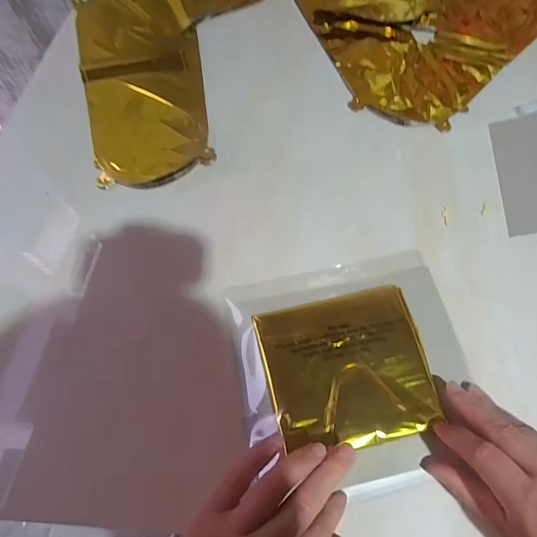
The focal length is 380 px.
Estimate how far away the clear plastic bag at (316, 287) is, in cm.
32.4
